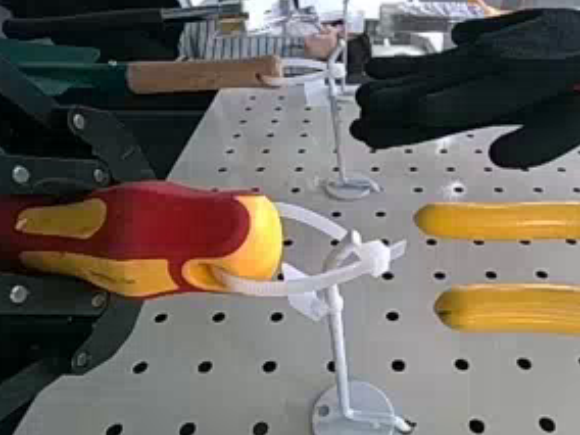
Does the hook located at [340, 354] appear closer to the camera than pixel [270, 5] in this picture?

Yes.

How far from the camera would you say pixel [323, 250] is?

Depth: 10.4 inches.

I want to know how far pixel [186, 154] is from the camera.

Somewhere near 14.6 inches.

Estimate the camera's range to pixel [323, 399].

It's about 7.2 inches away.

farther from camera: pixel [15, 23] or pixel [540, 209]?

Pixel [15, 23] is farther.

